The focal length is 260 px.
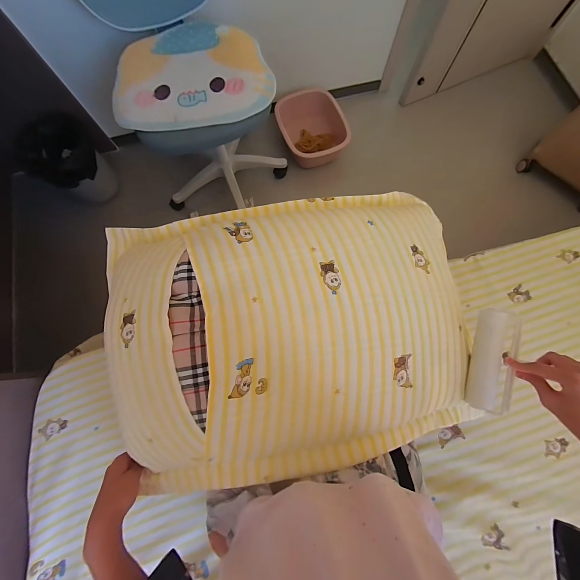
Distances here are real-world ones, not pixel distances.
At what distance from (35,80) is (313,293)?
129.4cm

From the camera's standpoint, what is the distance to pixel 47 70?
90.3cm

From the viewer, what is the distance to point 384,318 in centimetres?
39.7

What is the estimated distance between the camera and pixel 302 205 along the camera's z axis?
0.48 meters

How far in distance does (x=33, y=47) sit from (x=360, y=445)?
56.83 inches

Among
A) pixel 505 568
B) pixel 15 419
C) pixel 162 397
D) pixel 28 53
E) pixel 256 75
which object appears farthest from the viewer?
pixel 28 53

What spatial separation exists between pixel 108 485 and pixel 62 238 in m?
1.02

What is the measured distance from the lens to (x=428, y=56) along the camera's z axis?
3.530ft

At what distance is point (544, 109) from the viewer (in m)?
1.16

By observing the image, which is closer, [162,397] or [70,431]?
[162,397]

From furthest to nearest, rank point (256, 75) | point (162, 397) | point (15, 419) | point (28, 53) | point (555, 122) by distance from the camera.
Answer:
point (555, 122) > point (28, 53) > point (256, 75) > point (15, 419) > point (162, 397)

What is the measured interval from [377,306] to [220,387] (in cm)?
25.9

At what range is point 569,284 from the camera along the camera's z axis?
566mm

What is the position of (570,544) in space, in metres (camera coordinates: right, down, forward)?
(0.318, 0.289, 0.294)

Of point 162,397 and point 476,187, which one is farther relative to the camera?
point 476,187

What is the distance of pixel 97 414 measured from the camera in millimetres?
510

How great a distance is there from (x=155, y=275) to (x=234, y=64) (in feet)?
2.34

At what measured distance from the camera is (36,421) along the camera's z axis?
1.652 feet

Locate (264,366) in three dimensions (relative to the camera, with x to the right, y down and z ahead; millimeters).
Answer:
(-36, 108, 366)

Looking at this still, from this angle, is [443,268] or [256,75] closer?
[443,268]

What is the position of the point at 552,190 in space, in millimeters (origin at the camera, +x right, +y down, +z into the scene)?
(1174, -445, 1162)

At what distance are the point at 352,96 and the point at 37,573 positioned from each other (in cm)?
189.1

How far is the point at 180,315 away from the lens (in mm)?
390
